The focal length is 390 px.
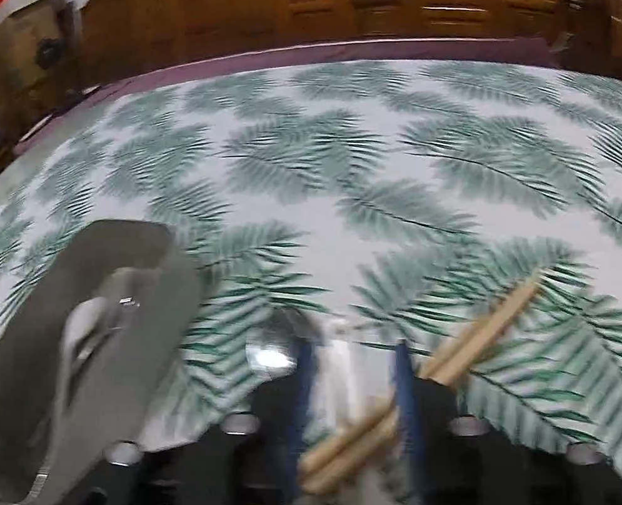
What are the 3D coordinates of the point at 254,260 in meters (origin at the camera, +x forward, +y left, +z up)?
(0.289, 0.043, -0.006)

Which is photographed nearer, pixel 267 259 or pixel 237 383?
pixel 237 383

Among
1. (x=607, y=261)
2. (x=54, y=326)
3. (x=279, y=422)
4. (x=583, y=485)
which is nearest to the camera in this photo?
(x=583, y=485)

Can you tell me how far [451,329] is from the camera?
211mm

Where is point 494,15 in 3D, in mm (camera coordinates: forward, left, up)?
(909, -534, 726)

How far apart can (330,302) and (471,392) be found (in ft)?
0.344

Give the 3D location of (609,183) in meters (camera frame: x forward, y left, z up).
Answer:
(0.267, -0.266, 0.065)

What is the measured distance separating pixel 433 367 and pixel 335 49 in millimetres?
1101

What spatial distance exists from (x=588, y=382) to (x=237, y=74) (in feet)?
2.340

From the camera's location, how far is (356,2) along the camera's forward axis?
1.056 m

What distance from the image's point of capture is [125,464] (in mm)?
66

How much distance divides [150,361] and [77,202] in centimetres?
33.8

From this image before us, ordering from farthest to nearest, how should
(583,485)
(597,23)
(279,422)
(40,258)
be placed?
(597,23)
(40,258)
(279,422)
(583,485)

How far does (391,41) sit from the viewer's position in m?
1.031

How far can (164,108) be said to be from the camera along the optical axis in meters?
0.624

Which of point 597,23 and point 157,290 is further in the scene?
point 597,23

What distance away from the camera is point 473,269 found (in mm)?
238

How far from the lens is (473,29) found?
3.138 ft

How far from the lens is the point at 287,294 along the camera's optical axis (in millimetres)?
258

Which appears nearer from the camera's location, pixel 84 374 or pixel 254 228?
pixel 84 374

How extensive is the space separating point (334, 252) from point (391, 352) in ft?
0.302

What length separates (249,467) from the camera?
0.226 feet

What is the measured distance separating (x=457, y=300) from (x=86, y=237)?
288 mm
